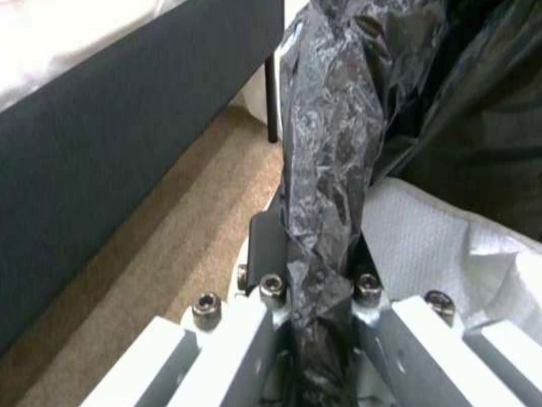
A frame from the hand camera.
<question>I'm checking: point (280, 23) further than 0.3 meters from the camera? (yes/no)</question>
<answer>yes</answer>
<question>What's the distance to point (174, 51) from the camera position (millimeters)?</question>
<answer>Maybe 448 millimeters.</answer>
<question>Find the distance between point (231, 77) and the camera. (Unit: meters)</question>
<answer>The depth is 0.586 meters.</answer>
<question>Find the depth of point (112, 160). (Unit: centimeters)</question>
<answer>38.1 centimeters or so.</answer>
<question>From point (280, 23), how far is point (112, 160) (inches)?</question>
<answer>My estimate is 19.0 inches.</answer>
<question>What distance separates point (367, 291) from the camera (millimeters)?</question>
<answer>Looks like 99 millimeters.</answer>
